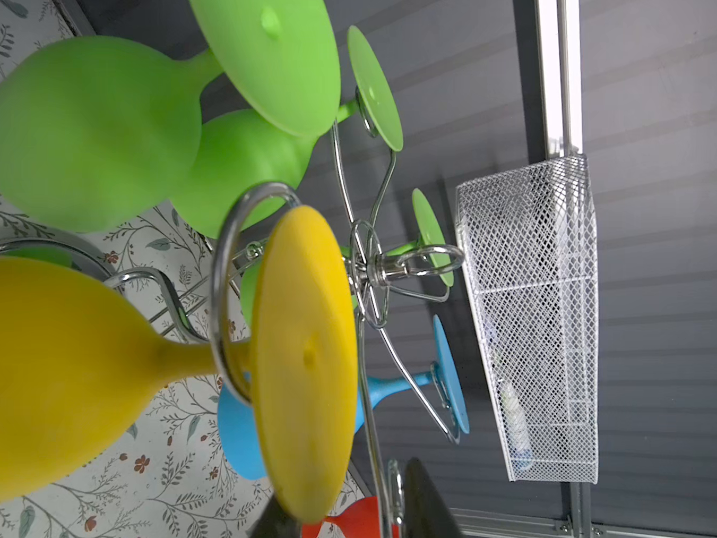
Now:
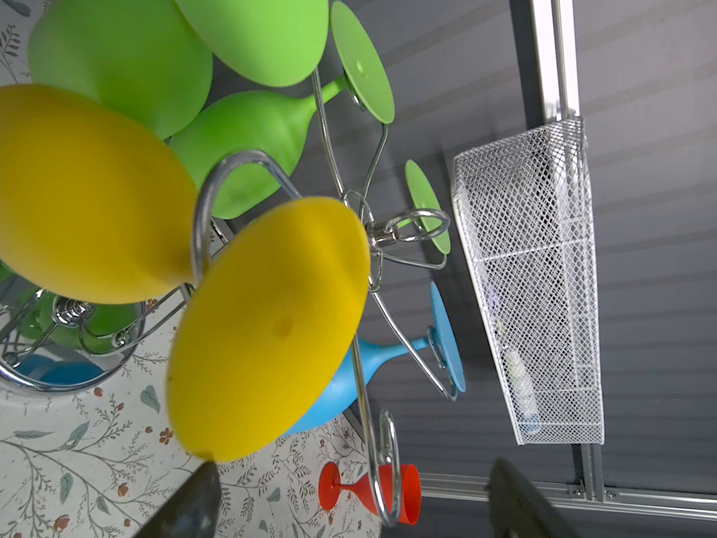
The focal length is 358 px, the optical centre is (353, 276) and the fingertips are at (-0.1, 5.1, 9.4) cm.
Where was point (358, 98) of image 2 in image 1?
[370, 124]
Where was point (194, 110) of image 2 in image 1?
[199, 130]
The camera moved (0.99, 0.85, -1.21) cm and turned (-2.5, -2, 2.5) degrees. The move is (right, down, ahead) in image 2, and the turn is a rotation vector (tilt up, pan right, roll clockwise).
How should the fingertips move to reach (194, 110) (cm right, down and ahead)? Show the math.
Match in image 1: (199, 130)
Lens distortion: small
Without the rotation = (199, 130) rotated by (2.5, 2, -2.5) degrees = (204, 120)
Parallax in x = 204 − 194 = 10 px
Pixels from centre = 204 − 353 = -149 px
Depth = (focal length × move right − pixels from centre × move ahead) ÷ parallax = (358 × 0.99 − (-149) × (-1.21)) ÷ 10 = (354.42 − 180.29) ÷ 10 = 174.13 ÷ 10 = 17.4 cm
Right of the camera ≈ -7.8 cm
Down from the camera ≈ -7.6 cm
Offset = (right, down, depth) − fingertips = (-7.8, -7.6, 17.4) − (-0.1, 5.1, 9.4) = (-7.7, -12.7, 8.0) cm
Is that point where the fingertips would close? no
